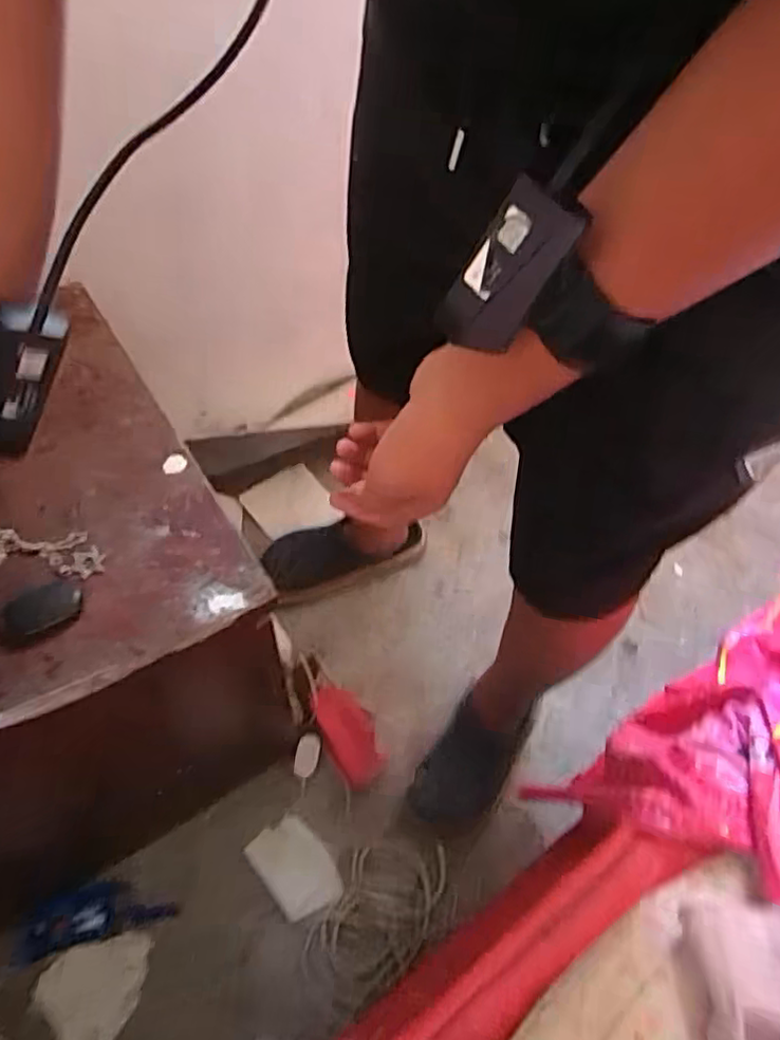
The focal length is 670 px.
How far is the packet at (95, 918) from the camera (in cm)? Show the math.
Edge pixels: (10, 963), (178, 907)
Physical size ≈ 20.3 cm
Size in pixels = √((178 - 10)² + (963 - 907)²) = 177 px
Distance from the camera = focal length × physical size / size in pixels = 670 × 20.3 / 177 = 76.8 cm
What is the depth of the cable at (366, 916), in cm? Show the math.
Edge pixels: (432, 846), (336, 1016)
Physical size ≈ 23.1 cm
Size in pixels = √((432 - 336)² + (1016 - 846)²) = 195 px
Distance from the camera = focal length × physical size / size in pixels = 670 × 23.1 / 195 = 79.4 cm
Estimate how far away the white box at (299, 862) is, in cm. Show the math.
Edge pixels: (267, 827), (323, 910)
Physical size ≈ 12.3 cm
Size in pixels = √((323 - 267)² + (910 - 827)²) = 100 px
Distance from the camera = focal length × physical size / size in pixels = 670 × 12.3 / 100 = 82.4 cm
